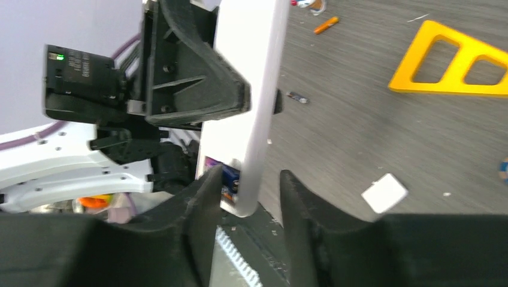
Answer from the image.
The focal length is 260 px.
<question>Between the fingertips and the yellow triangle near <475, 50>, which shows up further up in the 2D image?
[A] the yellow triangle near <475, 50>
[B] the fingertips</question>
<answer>[A] the yellow triangle near <475, 50></answer>
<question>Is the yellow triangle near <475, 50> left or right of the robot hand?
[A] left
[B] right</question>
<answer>[B] right</answer>
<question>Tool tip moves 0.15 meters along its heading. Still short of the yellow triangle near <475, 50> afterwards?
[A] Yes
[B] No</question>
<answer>[A] Yes</answer>
